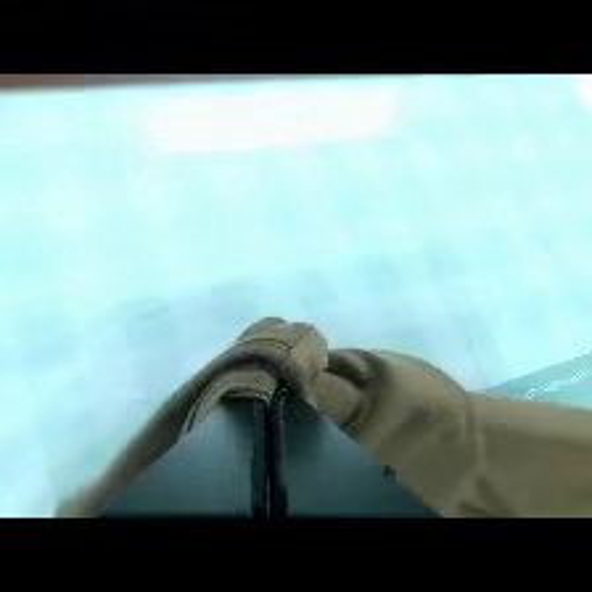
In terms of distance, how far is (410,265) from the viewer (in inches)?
24.66

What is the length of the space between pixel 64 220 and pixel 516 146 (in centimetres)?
52.4

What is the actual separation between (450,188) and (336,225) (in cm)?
15.5

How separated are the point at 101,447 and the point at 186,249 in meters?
0.182

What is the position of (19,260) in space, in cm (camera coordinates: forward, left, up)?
(49.0, 19.8, 3.6)

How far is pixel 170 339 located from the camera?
0.508m

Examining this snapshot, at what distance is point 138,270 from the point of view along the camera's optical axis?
522 millimetres

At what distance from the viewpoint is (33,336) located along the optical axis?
18.49 inches

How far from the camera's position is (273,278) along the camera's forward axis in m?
0.564

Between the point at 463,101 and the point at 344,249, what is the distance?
0.278 m

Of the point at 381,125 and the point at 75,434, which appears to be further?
the point at 381,125

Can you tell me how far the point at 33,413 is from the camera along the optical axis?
0.448 metres

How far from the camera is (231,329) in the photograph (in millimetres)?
530

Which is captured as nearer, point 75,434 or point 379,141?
point 75,434

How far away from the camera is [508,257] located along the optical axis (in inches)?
26.75

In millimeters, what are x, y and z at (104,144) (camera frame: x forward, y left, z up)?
(556, 150, 142)

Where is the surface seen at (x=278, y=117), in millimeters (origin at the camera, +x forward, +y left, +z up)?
(635, -3, 189)

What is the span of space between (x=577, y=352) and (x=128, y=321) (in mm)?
461

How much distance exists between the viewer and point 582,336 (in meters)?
0.673

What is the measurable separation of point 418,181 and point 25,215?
392 mm
